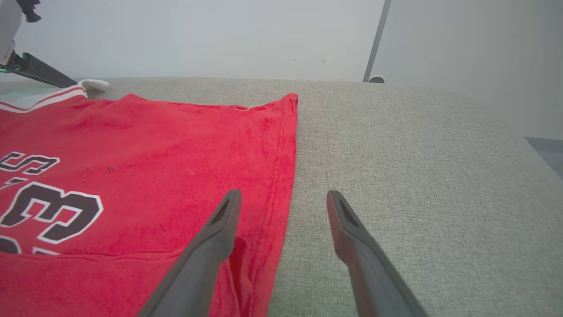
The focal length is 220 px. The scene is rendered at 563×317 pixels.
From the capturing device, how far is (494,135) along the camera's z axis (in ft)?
0.827

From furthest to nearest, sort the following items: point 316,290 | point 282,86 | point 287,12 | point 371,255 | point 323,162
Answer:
point 287,12 > point 282,86 > point 323,162 > point 316,290 > point 371,255

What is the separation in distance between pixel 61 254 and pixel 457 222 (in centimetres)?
29.6

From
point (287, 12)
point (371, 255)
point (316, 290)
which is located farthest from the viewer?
point (287, 12)

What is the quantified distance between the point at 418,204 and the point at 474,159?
101mm

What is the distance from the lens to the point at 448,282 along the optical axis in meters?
0.141

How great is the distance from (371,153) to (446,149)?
0.084m

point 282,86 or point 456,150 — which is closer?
point 456,150

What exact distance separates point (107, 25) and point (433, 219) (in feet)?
2.176

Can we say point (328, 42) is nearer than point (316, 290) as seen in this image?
No

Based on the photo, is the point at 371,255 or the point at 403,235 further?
the point at 403,235

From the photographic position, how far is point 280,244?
0.495ft

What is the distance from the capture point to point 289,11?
0.437 meters

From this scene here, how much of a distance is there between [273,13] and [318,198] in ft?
1.372

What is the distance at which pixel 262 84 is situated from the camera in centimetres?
32.4

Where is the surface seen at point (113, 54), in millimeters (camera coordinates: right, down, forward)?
(-393, -240, 496)

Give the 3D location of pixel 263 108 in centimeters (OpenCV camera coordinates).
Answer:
(-2.0, -5.6, 25.2)

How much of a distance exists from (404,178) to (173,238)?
0.648ft

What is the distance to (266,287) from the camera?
133mm

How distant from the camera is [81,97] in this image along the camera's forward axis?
0.261 m

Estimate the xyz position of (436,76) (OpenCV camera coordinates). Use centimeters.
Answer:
(39.5, -20.5, 54.5)

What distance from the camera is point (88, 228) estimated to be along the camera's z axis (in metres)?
0.157

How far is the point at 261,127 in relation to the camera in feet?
0.755
